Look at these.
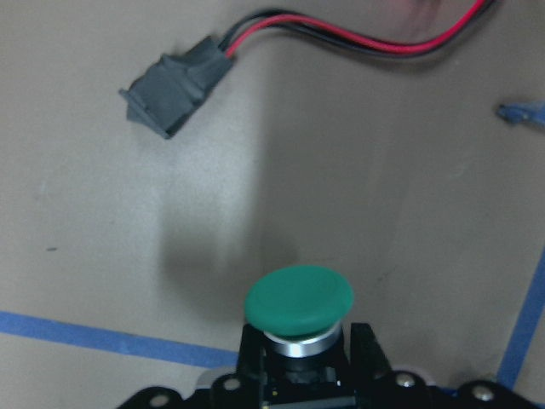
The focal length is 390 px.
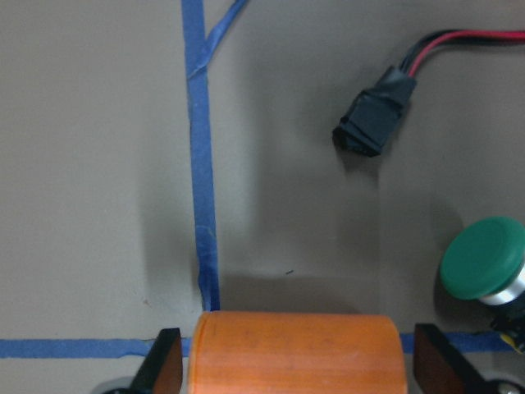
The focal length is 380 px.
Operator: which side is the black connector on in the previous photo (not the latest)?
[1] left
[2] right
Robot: [1] left
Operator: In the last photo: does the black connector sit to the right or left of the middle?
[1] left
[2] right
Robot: [2] right
